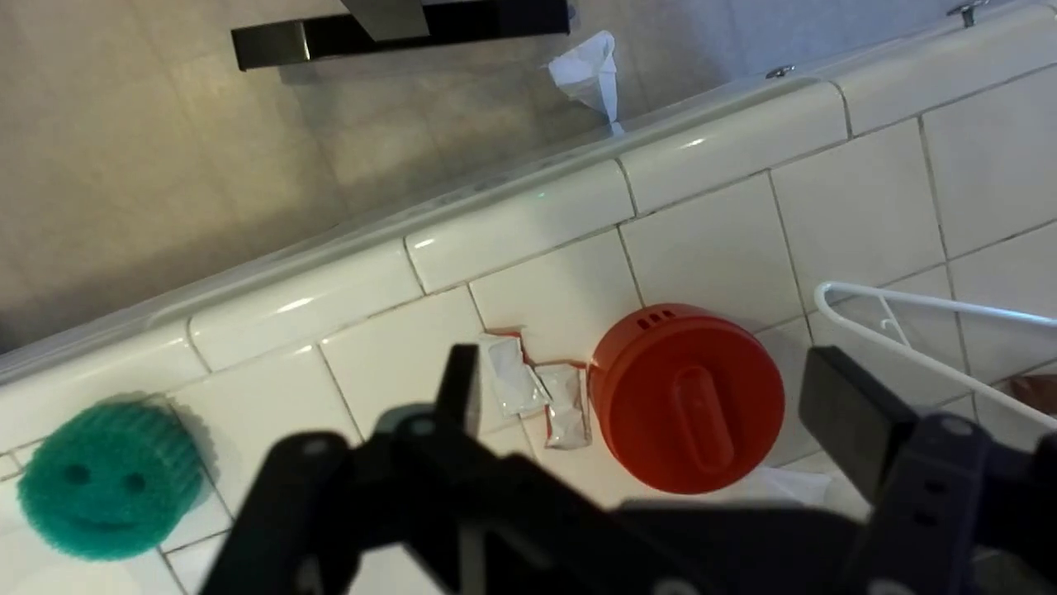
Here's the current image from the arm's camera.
- Estimate the offset from the camera to the green scrubber in inches, expressed along x right, y down, z forward.
= [-10.4, 4.6, 15.1]
